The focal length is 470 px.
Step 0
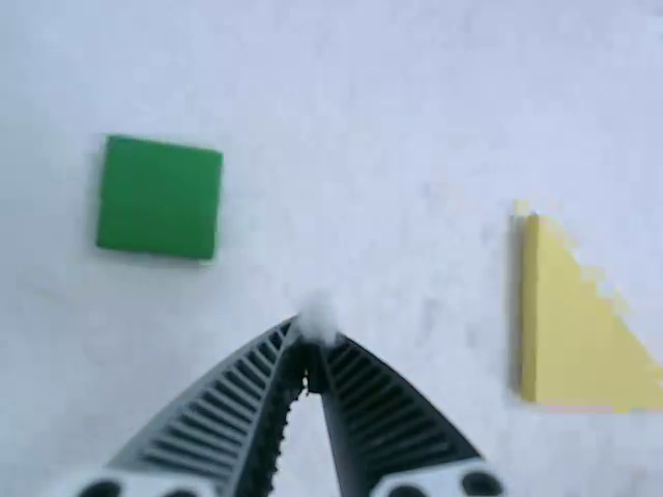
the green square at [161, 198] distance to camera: 0.147m
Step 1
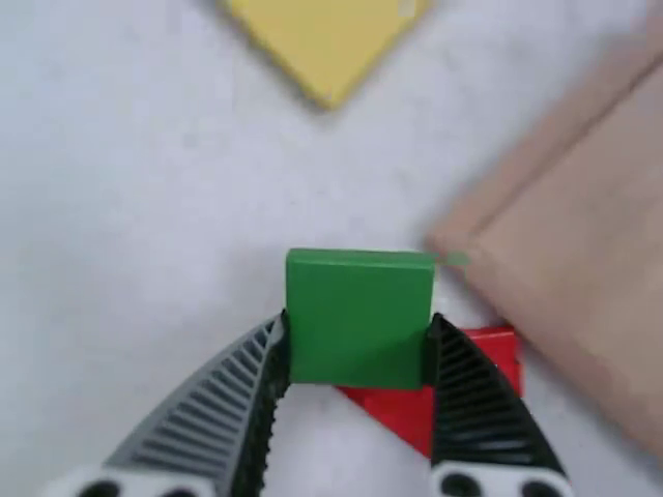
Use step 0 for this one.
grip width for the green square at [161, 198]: 0.036m
